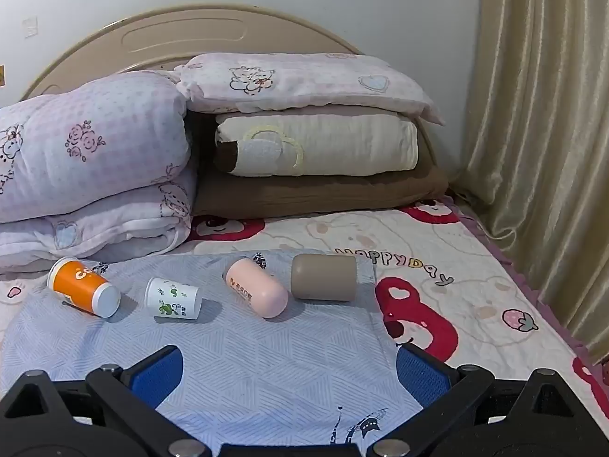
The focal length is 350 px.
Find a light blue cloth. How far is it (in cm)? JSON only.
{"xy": [241, 357], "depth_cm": 49.2}
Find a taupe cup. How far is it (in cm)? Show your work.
Position in the image: (324, 277)
Edge pixels: (290, 277), (356, 279)
Apparent size = sqrt((356 - 290)^2 + (279 - 277)^2) = 66 px
Actual size: about 10.5 cm
Distance = focal length * actual size / apparent size = 350 * 10.5 / 66 = 55.7 cm
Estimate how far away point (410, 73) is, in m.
1.092
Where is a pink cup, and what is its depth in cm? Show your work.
Position in the image: (256, 287)
Edge pixels: (233, 264), (282, 311)
Apparent size = sqrt((282 - 233)^2 + (311 - 264)^2) = 68 px
Actual size: about 11.4 cm
Distance = focal length * actual size / apparent size = 350 * 11.4 / 68 = 58.7 cm
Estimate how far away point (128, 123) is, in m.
0.547
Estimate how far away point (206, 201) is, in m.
0.765
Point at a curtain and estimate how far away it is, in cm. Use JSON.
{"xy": [567, 132], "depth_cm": 68.0}
